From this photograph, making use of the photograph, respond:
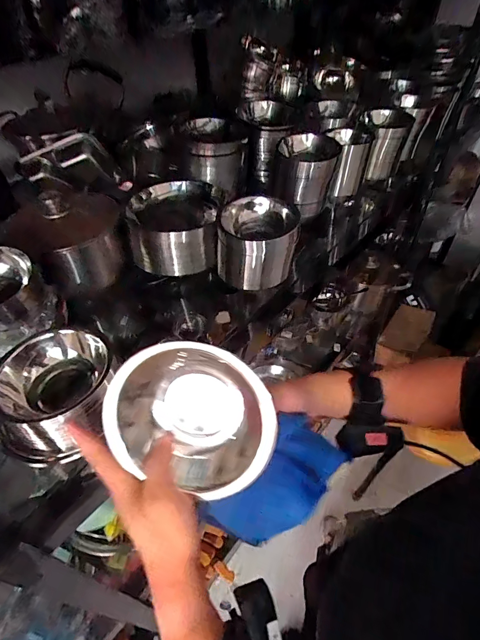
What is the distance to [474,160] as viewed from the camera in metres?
1.555

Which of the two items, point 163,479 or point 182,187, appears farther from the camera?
point 182,187

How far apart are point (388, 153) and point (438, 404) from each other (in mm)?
664

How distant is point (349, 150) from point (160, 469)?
2.387ft

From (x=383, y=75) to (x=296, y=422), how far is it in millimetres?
1104

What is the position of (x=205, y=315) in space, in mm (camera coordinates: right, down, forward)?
(-111, -13, 1109)

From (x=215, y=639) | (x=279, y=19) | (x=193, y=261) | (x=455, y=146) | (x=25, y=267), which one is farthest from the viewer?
(x=455, y=146)

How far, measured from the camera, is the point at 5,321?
1.542 feet

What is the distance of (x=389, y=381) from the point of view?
1.326 ft

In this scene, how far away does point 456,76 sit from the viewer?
112.1cm

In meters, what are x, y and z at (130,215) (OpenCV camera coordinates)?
(-0.197, -0.189, 0.629)

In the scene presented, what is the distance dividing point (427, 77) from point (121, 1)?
96.7 centimetres

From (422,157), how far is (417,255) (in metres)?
0.380

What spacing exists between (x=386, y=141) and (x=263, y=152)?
0.918 ft

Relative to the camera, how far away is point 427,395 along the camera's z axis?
40.9 cm

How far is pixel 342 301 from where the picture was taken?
1131 millimetres

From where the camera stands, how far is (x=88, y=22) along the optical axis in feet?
3.893

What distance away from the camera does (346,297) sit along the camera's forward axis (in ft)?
3.718

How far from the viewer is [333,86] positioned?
3.295 ft

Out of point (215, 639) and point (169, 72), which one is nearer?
point (215, 639)

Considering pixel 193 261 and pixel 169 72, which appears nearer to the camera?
pixel 193 261

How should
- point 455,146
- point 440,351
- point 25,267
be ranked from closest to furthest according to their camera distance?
point 25,267 < point 455,146 < point 440,351

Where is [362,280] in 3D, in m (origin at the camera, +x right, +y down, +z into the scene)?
(0.419, -0.135, 1.190)
